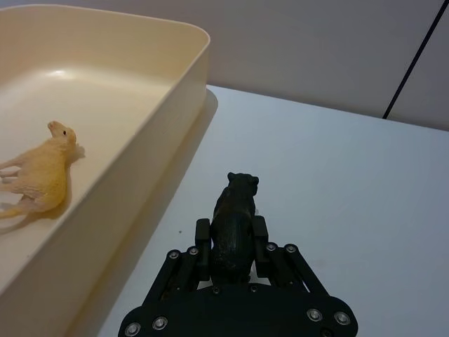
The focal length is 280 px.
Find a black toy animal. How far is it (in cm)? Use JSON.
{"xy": [237, 207], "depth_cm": 16.7}
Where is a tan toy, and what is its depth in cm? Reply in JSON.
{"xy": [42, 175], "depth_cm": 20.5}
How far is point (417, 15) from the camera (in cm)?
25.4
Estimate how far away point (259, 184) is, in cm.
24.3
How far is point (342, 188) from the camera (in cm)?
24.5
